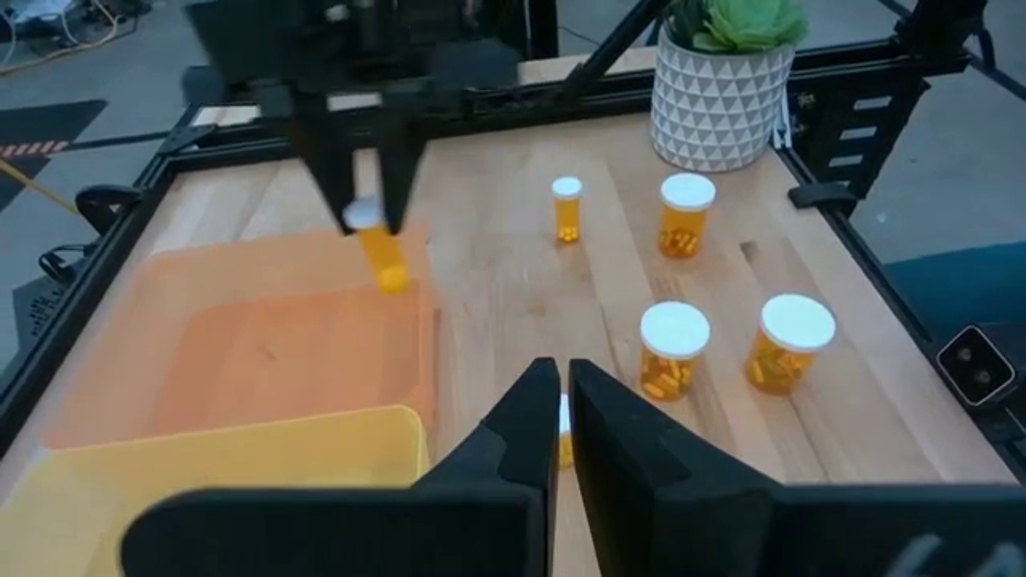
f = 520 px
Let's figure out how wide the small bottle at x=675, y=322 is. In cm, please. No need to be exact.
4 centimeters.

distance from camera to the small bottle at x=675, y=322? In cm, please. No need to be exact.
35 centimeters.

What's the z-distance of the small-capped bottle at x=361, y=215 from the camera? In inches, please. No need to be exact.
12 inches.

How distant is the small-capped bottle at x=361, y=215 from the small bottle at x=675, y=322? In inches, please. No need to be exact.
8 inches.

